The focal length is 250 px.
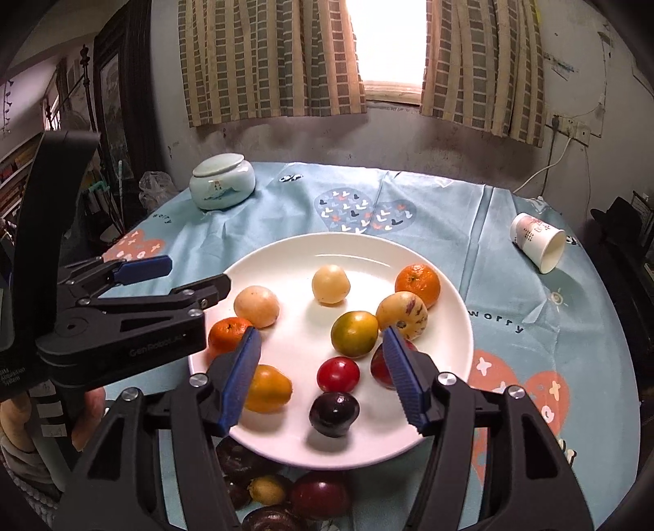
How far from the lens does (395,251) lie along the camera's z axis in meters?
0.283

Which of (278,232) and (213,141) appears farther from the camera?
(213,141)

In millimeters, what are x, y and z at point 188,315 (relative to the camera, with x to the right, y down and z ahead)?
(-62, 22, 102)

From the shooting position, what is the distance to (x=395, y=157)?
3.015 feet

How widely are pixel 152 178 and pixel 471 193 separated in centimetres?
122.0

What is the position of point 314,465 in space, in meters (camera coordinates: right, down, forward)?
(-0.006, 0.122, 0.119)

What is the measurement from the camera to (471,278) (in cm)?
27.3

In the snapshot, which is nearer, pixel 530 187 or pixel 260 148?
pixel 530 187

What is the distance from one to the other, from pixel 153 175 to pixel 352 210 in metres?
1.041

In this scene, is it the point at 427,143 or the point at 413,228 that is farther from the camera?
the point at 427,143

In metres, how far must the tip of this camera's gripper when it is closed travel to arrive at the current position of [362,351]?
0.076

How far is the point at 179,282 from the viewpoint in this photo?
0.296 meters

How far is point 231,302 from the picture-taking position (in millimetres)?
255

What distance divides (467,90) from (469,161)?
0.316 metres

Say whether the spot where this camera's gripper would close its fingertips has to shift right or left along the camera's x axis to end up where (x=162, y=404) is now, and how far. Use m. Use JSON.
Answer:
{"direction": "left", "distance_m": 0.056}

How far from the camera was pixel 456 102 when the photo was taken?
612 millimetres

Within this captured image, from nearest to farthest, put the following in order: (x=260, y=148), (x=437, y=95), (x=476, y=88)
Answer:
(x=476, y=88) < (x=437, y=95) < (x=260, y=148)

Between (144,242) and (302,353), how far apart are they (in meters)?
0.376

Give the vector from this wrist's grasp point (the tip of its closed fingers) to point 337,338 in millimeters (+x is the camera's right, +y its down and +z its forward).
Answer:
(10, 22, 68)

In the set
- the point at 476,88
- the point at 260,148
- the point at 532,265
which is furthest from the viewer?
the point at 260,148

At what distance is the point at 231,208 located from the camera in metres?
0.452

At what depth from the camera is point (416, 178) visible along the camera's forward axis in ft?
1.575

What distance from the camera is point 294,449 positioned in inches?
5.44

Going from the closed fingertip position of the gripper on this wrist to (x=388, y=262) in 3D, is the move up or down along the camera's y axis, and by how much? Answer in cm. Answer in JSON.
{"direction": "up", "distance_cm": 4.2}

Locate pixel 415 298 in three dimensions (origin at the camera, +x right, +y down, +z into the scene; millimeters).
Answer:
(77, 27, 199)

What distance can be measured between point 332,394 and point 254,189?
0.438 meters

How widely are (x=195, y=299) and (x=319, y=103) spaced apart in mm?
890
